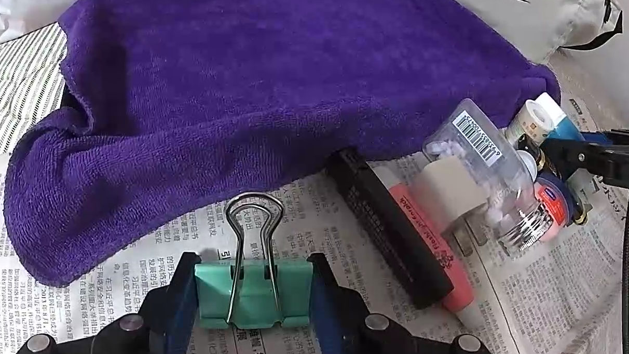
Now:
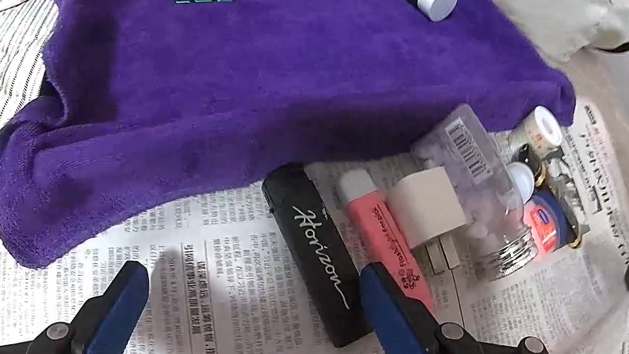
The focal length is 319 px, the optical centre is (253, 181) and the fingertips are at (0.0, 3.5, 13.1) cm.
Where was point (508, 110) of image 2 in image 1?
[503, 106]
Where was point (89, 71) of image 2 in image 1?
[109, 89]
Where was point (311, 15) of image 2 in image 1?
[315, 37]
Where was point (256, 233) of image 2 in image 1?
[292, 234]
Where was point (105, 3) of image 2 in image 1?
[115, 30]
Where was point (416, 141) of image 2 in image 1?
[428, 138]
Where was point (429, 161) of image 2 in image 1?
[441, 155]
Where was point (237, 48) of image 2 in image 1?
[250, 68]
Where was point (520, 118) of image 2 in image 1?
[513, 112]
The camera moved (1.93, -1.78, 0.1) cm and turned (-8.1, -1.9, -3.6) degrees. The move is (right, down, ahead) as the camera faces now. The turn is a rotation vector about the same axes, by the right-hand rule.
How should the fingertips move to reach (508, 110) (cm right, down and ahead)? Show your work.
In image 1: (503, 106)
Lens distortion: large, but it has little effect on this depth
Without the rotation = (503, 106) rotated by (8.1, 1.9, 3.6) degrees = (538, 71)
Disparity in y = 71 - 110 = -39 px
Pixels from centre = 71 - 181 = -110 px
Depth = (focal length · move down - pixels from centre · move ahead) / disparity = (319 · (-1.78) - (-110) · 0.1) / (-39) = (-567.82 - (-11)) / (-39) = -556.82 / (-39) = 14.3 cm
Right of the camera ≈ 15.3 cm
Down from the camera ≈ -4.3 cm
Offset = (right, down, depth) - fingertips = (15.3, -4.3, 14.3) - (0.0, 3.5, 13.1) = (15.3, -7.8, 1.2) cm
Between the fingers? no
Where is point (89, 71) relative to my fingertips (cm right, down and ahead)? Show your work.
In image 1: (109, 89)
Lens distortion: too large to triangulate
Depth ≈ 15.5 cm
Right of the camera ≈ -9.3 cm
Down from the camera ≈ -6.2 cm
Offset = (right, down, depth) - fingertips = (-9.3, -6.2, 15.5) - (0.0, 3.5, 13.1) = (-9.3, -9.7, 2.4) cm
Between the fingers? no
